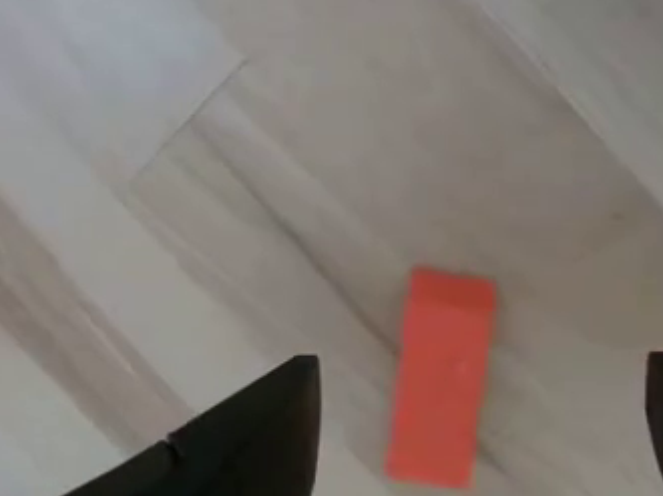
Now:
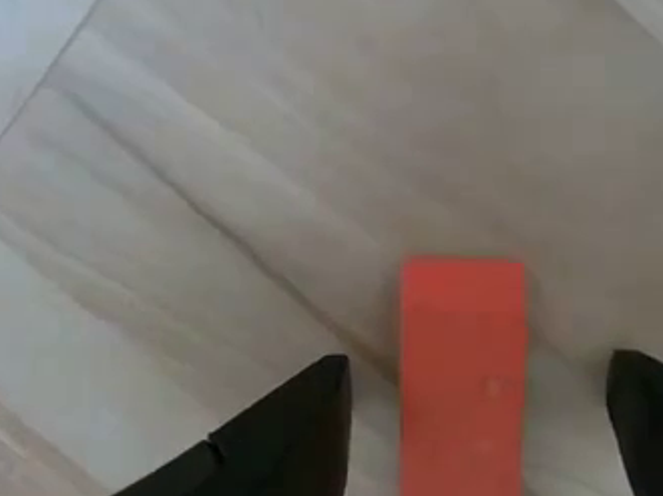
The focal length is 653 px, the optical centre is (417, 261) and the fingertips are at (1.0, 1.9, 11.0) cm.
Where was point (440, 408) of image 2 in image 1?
[421, 375]
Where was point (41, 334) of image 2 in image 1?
[161, 291]
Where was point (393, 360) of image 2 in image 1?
[396, 339]
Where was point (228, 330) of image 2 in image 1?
[287, 307]
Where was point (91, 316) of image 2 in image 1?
[196, 284]
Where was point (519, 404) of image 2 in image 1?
[479, 382]
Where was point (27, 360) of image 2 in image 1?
[149, 308]
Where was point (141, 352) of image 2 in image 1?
[227, 312]
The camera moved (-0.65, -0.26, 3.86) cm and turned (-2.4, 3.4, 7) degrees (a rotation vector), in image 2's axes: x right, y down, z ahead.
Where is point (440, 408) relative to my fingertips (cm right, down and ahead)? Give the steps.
In image 1: (421, 375)
Lens distortion: small
Without the rotation = (421, 375) rotated by (2.4, -3.4, -7) degrees = (395, 348)
Shift in y = 348 - 408 = -60 px
Pixels from centre = 348 - 261 = 87 px
Depth = (focal length × move down - pixels from centre × move ahead) / shift = (653 × (-0.26) - 87 × 3.86) / (-60) = (-169.78 - 335.82) / (-60) = -505.6 / (-60) = 8.4 cm
Right of the camera = (x - centre x) × depth / focal length = (440 - 417) × 8.4 / 653 = 0.3 cm
Down from the camera = (y - centre y) × depth / focal length = (408 - 261) × 8.4 / 653 = 1.9 cm
Offset = (right, down, depth) - fingertips = (0.3, 1.9, 8.4) - (1.0, 1.9, 11.0) = (-0.7, 0.0, -2.6) cm
Between the fingers? yes
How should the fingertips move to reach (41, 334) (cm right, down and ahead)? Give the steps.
In image 1: (161, 291)
Lens distortion: small
Without the rotation = (161, 291) rotated by (2.4, -3.4, -7) degrees = (120, 298)
Shift in x = 120 - 41 = 79 px
Pixels from centre = 120 - 417 = -297 px
Depth = (focal length × move right - pixels from centre × move ahead) / shift = (653 × (-0.65) - (-297) × 3.86) / 79 = (-424.45 - (-1146.42)) / 79 = 721.97 / 79 = 9.1 cm
Right of the camera = (x - centre x) × depth / focal length = (41 - 417) × 9.1 / 653 = -5.2 cm
Down from the camera = (y - centre y) × depth / focal length = (334 - 261) × 9.1 / 653 = 1.0 cm
Offset = (right, down, depth) - fingertips = (-5.2, 1.0, 9.1) - (1.0, 1.9, 11.0) = (-6.2, -0.9, -1.9) cm
Between the fingers? no
